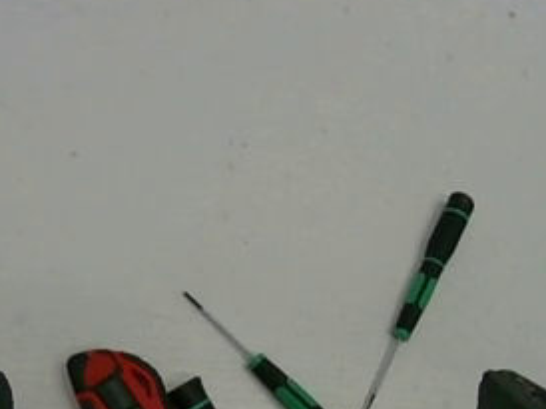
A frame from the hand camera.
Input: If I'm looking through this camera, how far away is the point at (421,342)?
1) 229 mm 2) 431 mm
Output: 2
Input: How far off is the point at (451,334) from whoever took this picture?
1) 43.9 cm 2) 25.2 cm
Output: 1
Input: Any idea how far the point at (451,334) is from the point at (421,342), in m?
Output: 0.021 m
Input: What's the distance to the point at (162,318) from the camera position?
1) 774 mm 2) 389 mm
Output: 2
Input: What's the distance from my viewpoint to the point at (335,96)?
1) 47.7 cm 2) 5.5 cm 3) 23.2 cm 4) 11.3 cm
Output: 1
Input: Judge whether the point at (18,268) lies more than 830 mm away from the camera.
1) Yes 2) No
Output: 2
